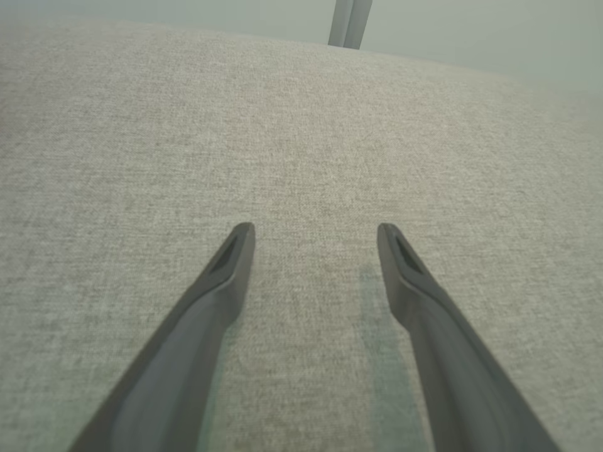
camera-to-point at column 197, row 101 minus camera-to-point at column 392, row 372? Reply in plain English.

By about 7.3 cm.

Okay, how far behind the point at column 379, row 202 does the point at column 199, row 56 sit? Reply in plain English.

Depth difference is 6.9 cm.

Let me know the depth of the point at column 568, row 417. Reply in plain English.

Depth: 9.1 cm.

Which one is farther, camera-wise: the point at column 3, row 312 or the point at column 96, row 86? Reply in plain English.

The point at column 96, row 86 is further.

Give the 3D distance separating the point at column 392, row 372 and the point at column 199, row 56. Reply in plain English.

Close to 21.9 cm.

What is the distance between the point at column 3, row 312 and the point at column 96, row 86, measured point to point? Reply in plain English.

It comes to 12.7 cm.

